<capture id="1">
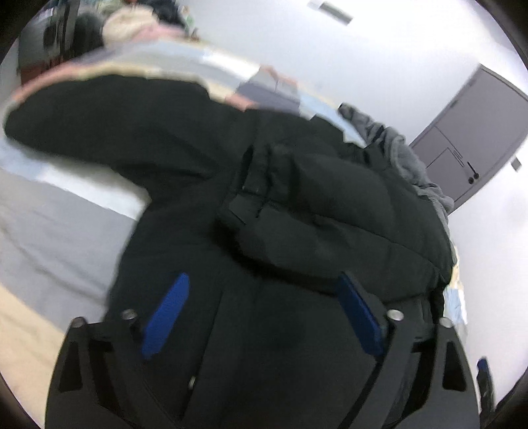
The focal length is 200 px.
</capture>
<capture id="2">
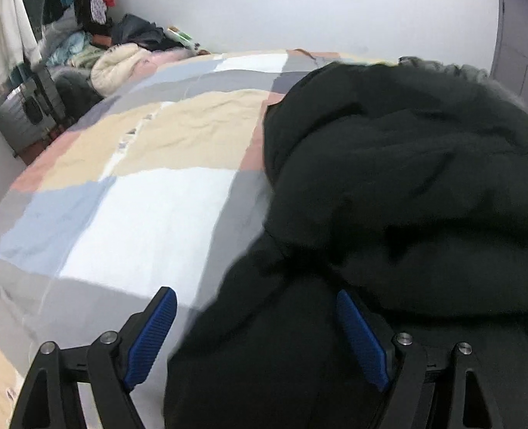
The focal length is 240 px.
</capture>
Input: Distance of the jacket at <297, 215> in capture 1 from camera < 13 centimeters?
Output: no
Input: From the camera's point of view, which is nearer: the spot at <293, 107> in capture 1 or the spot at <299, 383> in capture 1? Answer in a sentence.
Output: The spot at <299, 383> in capture 1 is nearer the lens.
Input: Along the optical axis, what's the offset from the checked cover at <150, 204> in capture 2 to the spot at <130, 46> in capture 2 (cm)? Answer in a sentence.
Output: The gap is 81.9 centimeters.
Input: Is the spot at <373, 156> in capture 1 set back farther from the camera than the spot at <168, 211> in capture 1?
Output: yes
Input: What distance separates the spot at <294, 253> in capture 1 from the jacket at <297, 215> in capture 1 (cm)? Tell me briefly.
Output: Roughly 4.1 centimeters in a straight line.
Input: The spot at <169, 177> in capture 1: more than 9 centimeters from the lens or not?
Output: yes
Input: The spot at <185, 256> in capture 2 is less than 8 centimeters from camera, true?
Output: no
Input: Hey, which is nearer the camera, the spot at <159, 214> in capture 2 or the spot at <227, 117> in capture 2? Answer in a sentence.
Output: Pretty sure it's the spot at <159, 214> in capture 2.
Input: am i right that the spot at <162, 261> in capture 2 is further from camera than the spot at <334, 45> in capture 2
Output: no
